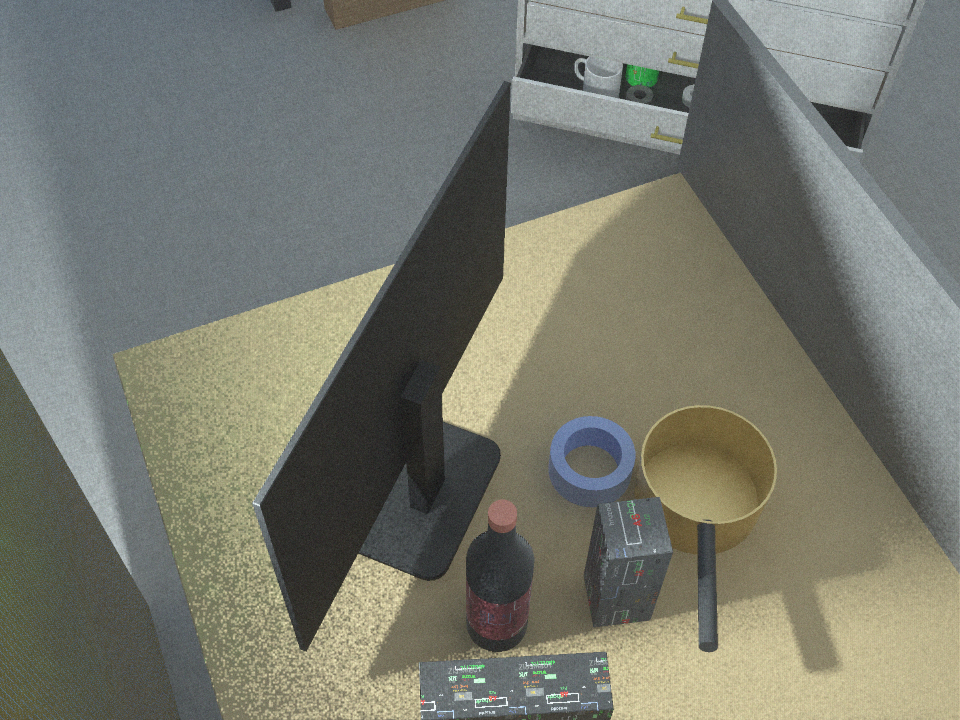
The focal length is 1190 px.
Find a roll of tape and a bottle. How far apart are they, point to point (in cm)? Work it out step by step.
Roll of tape: pixel (600, 438), depth ≈ 159.4 cm
Bottle: pixel (499, 582), depth ≈ 129.1 cm
Offset in the image plane ≈ 19.6 cm
Depth offset = 159.4 − 129.1 = 30.3 cm
Total distance = √(offset in the image plane² + depth offset²) = √(19.6² + 30.3²) = 36.1 cm
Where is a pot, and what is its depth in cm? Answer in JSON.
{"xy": [707, 484], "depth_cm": 157.9}
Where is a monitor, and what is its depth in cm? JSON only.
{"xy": [397, 406], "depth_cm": 133.3}
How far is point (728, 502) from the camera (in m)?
1.564
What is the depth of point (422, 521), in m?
1.539
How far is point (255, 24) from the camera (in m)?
3.323
